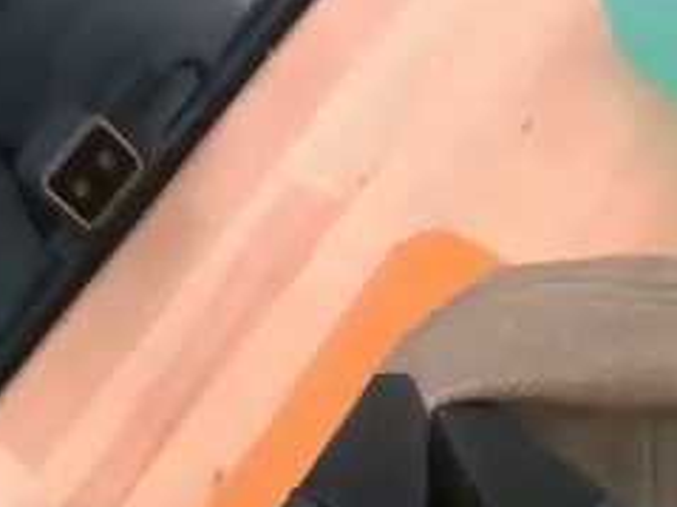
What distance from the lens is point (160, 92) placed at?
471mm

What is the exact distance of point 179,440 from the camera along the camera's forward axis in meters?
0.40

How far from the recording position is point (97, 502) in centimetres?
39.6

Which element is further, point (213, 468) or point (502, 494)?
point (213, 468)

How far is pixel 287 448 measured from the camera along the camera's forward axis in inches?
14.85

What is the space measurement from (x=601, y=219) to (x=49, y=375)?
26.3cm

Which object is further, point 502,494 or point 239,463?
point 239,463

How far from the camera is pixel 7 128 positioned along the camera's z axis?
2.689ft

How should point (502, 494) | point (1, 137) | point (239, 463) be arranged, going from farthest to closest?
1. point (1, 137)
2. point (239, 463)
3. point (502, 494)

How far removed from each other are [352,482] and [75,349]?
387mm

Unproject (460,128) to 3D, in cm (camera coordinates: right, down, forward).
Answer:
(5.5, -5.7, 42.3)

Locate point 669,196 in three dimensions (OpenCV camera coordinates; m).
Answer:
(0.134, -0.023, 0.376)

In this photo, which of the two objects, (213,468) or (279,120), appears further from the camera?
(279,120)

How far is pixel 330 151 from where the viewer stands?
1.448ft

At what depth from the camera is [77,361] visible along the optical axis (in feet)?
1.42

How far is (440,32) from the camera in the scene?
45.2 centimetres

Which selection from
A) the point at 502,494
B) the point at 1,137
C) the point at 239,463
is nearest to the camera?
the point at 502,494

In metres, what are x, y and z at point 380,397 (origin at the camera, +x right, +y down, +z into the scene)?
(0.004, 0.015, 0.094)

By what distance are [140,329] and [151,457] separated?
63 millimetres

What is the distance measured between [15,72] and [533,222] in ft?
1.87

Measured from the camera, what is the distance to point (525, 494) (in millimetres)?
72

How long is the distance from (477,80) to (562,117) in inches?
1.82

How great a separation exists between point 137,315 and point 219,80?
0.13 meters
